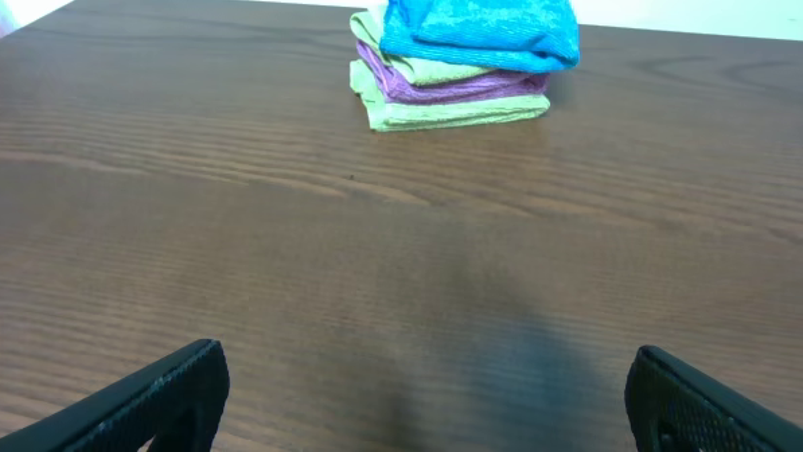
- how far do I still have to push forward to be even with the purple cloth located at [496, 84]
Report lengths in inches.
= 11.7
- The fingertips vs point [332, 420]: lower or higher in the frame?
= higher
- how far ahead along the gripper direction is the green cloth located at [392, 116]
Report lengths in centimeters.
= 28.4
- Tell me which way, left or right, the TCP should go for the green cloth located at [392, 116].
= left
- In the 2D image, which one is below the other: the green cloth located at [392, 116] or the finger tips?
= the finger tips
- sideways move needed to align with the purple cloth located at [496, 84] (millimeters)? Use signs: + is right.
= 60
